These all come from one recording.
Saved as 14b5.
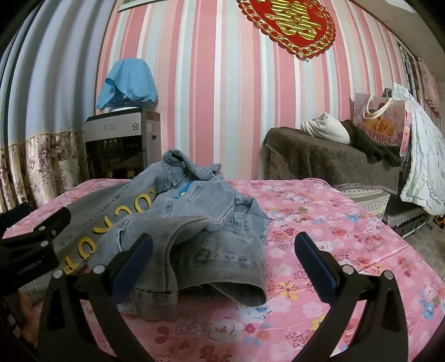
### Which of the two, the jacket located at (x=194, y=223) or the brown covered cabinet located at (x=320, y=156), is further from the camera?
The brown covered cabinet

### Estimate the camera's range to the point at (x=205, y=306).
15.5 cm

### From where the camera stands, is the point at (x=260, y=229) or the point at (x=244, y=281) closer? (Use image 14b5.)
The point at (x=244, y=281)

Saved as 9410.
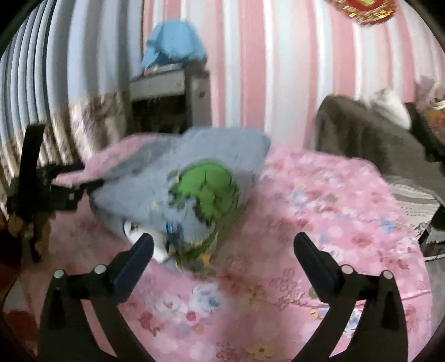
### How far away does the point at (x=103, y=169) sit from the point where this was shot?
43.3 cm

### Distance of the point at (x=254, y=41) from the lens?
69.1 cm

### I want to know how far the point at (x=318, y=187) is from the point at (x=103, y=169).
58.1 cm

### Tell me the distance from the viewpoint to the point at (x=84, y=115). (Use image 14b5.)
77.8 cm

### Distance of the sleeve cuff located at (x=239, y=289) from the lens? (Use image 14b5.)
14.9 cm

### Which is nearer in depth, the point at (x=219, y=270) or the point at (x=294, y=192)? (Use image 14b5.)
The point at (x=219, y=270)

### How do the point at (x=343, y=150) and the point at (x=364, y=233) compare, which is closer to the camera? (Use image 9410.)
The point at (x=364, y=233)

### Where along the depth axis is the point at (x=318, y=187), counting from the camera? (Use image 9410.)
32.0 cm

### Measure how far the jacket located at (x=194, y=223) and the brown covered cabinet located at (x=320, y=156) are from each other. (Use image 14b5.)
59.6 cm

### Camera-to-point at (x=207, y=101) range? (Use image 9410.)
91.8 cm

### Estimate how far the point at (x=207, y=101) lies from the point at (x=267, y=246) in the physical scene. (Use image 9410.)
91.2 cm

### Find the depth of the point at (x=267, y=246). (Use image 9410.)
20.8 cm

